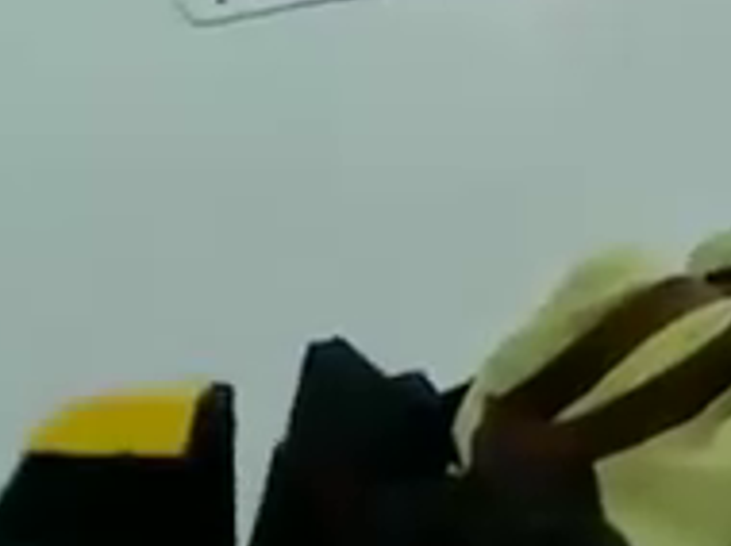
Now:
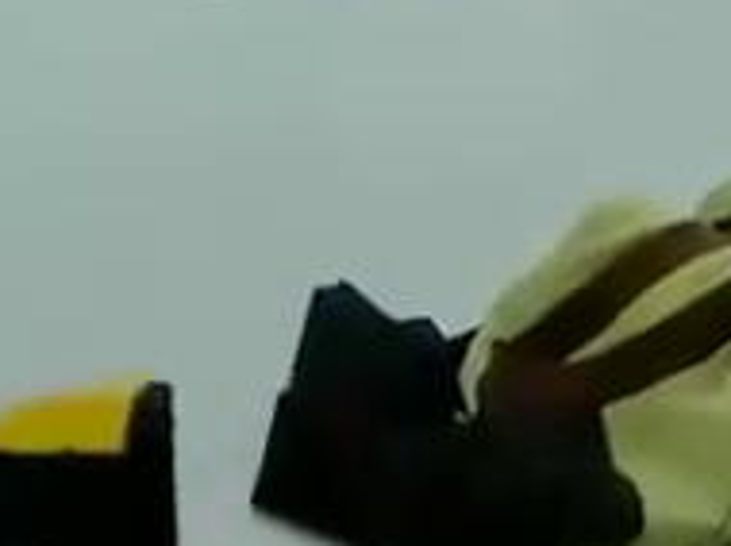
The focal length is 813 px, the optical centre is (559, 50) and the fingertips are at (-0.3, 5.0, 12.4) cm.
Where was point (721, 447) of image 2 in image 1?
[711, 500]
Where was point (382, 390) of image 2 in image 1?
[376, 443]
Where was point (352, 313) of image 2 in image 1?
[345, 367]
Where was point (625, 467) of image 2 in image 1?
[616, 520]
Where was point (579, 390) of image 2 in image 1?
[570, 445]
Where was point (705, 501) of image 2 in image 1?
out of view
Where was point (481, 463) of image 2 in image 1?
[475, 516]
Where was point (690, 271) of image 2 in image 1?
[682, 326]
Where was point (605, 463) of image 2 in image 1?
[597, 516]
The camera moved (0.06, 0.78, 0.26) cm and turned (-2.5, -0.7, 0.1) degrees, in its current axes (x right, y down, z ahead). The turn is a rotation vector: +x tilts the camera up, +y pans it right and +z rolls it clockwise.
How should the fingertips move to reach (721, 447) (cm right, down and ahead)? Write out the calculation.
Match in image 1: (711, 500)
Lens distortion: too large to triangulate
Depth: about 22.3 cm
Right of the camera: about 4.9 cm
Down from the camera: about 12.1 cm
From the fingertips = (right, down, depth) - fingertips = (4.9, 12.1, 22.3) - (-0.3, 5.0, 12.4) = (5.2, 7.1, 9.9) cm
Is that point where the fingertips would close? no
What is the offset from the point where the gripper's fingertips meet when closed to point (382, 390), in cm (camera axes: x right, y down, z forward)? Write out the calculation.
Match in image 1: (376, 443)
Lens distortion: too large to triangulate
Depth: about 23.3 cm
Right of the camera: about -5.5 cm
Down from the camera: about 10.6 cm
From the fingertips = (right, down, depth) - fingertips = (-5.5, 10.6, 23.3) - (-0.3, 5.0, 12.4) = (-5.2, 5.6, 10.9) cm
Is that point where the fingertips would close? no
